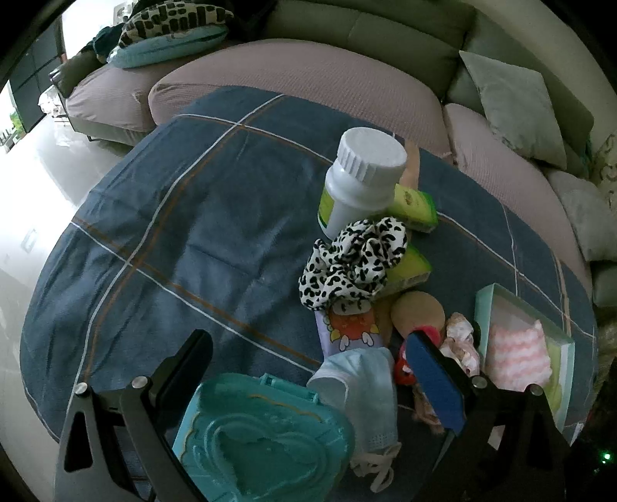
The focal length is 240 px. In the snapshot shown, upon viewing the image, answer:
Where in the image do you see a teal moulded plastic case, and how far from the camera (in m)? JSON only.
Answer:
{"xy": [262, 444], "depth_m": 0.079}

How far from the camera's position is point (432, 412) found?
5.97 inches

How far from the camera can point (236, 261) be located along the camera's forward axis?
0.193 m

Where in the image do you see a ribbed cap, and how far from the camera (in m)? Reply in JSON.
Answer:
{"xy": [363, 177], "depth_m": 0.149}

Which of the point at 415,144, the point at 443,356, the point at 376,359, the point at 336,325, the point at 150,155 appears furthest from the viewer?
the point at 415,144

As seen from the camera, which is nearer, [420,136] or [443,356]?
[443,356]

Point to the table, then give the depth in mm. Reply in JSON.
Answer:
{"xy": [193, 231], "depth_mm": 198}

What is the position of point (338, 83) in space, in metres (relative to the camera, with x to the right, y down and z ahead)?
(0.066, -0.385, 0.388)

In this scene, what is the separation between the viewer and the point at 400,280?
17.9cm

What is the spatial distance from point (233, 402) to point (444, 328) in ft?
0.621

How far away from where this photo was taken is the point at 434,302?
19.1 centimetres

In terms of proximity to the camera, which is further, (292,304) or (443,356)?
(292,304)

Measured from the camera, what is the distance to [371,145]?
0.477ft

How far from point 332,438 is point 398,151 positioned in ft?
0.589

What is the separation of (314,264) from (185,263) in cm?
11.1

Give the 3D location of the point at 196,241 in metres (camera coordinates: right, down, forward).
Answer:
(-0.100, -0.022, 0.196)

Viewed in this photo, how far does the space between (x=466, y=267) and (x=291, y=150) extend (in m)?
0.245

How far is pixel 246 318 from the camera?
0.176 metres

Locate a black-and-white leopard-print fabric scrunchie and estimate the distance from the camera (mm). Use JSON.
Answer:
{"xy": [355, 262], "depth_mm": 160}

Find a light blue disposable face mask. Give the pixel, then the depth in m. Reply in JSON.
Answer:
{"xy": [363, 394], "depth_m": 0.133}

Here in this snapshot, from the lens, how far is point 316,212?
0.226m

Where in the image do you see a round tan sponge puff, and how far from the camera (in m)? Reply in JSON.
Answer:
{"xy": [418, 313], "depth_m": 0.186}

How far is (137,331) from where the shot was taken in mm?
151
